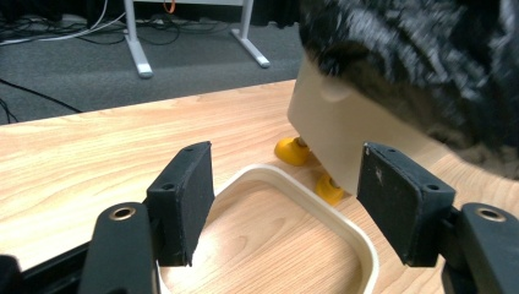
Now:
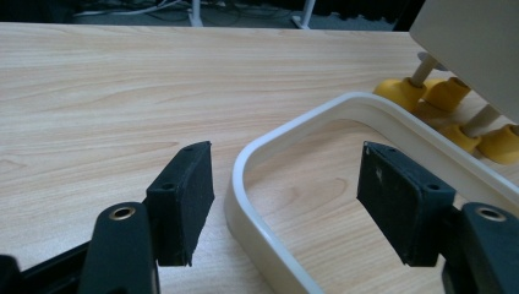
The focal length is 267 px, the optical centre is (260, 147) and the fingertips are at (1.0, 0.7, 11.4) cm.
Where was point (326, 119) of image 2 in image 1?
[233, 185]
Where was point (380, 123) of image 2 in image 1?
[274, 182]
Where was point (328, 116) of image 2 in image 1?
[235, 183]
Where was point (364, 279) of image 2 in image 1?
out of view
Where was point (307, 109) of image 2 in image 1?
[220, 179]
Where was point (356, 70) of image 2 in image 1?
[263, 127]
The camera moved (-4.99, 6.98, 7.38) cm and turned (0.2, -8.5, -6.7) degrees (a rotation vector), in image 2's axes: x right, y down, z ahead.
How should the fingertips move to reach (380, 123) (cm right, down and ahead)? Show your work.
Match in image 1: (274, 182)
Lens distortion: small
With the camera's turn undone = (274, 182) rotated by (-0.2, 8.5, 6.7) degrees = (310, 187)
Shift in x = 310 - 380 = -70 px
Pixels from centre = 310 - 260 = 50 px
Depth = (focal length · move right - pixels from centre · move ahead) / shift = (267 · (-4.99) - 50 · 7.38) / (-70) = (-1332.33 - 369) / (-70) = -1701.33 / (-70) = 24.3 cm
Right of the camera = (x - centre x) · depth / focal length = (380 - 260) · 24.3 / 267 = 10.9 cm
Down from the camera = (y - centre y) · depth / focal length = (123 - 147) · 24.3 / 267 = -2.2 cm
Offset = (right, down, depth) - fingertips = (10.9, -2.2, 24.3) - (1.0, 0.7, 11.4) = (9.9, -2.9, 12.9) cm
Between the fingers? no
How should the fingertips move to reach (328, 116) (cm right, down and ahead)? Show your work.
Match in image 1: (235, 183)
Lens distortion: small
With the camera's turn undone = (235, 183) rotated by (-0.2, 8.5, 6.7) degrees = (271, 183)
Shift in y = 183 - 116 = 67 px
Pixels from centre = 183 - 147 = 36 px
Depth = (focal length · move down - pixels from centre · move ahead) / shift = (267 · 6.98 - 36 · 7.38) / 67 = (1863.66 - 265.68) / 67 = 1597.98 / 67 = 23.9 cm
Right of the camera = (x - centre x) · depth / focal length = (328 - 260) · 23.9 / 267 = 6.1 cm
Down from the camera = (y - centre y) · depth / focal length = (116 - 147) · 23.9 / 267 = -2.8 cm
Offset = (right, down, depth) - fingertips = (6.1, -2.8, 23.9) - (1.0, 0.7, 11.4) = (5.1, -3.5, 12.5) cm
Between the fingers? no
